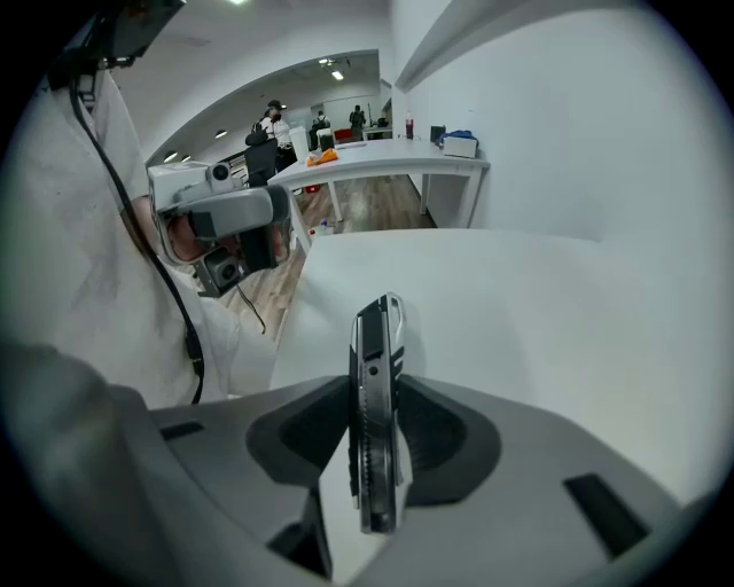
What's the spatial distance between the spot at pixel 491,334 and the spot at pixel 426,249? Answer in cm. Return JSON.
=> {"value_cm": 12.6}
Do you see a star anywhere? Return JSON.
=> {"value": false}
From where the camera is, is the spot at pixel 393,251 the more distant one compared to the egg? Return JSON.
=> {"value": null}
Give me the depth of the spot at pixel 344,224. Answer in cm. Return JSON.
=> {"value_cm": 176.7}
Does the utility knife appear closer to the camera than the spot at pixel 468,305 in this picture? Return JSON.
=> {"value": true}
